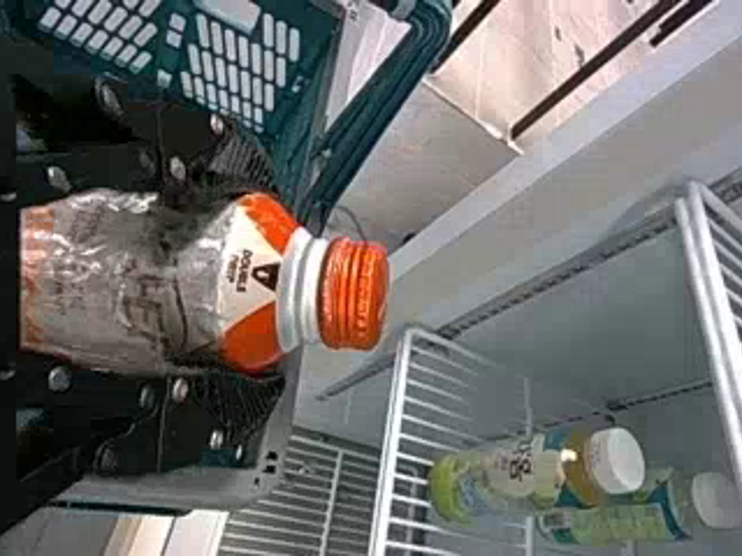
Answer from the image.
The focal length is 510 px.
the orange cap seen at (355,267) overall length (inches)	1.4
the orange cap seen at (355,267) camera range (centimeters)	16.9
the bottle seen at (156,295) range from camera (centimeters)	14.8
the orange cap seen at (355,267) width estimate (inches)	0.9
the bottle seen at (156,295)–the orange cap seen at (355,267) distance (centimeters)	6.0
